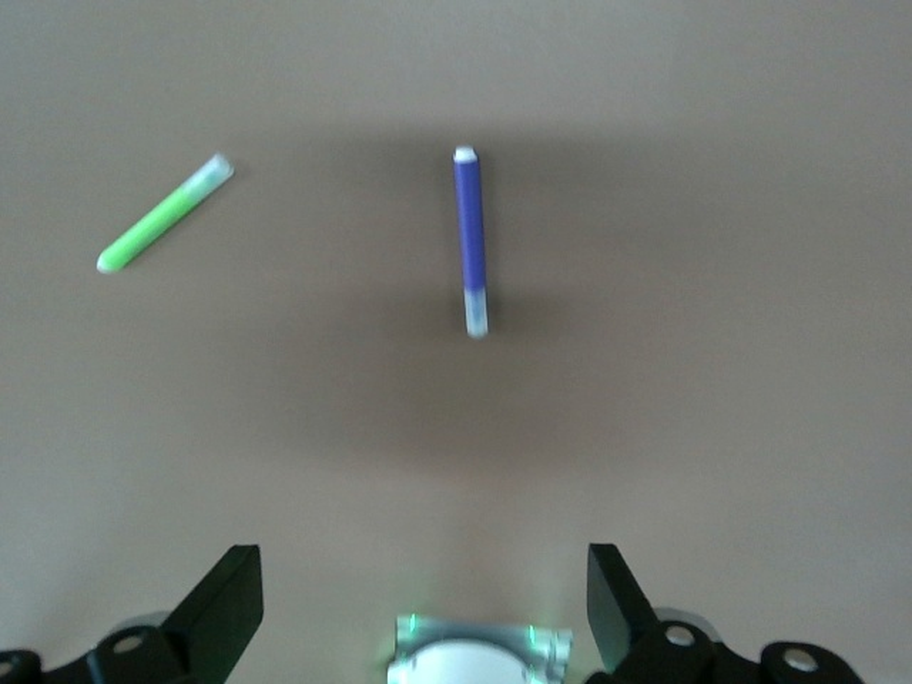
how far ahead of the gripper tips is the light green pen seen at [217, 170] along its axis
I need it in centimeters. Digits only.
22.4
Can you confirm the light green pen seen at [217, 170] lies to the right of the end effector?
No
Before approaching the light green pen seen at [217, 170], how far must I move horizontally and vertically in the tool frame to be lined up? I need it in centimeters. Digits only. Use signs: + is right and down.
(-15.5, -16.4)
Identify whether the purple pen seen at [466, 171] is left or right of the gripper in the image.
right
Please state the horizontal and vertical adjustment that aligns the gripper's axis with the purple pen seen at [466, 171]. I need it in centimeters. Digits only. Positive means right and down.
(1.4, -15.9)
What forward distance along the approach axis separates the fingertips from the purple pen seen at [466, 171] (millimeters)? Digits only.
207
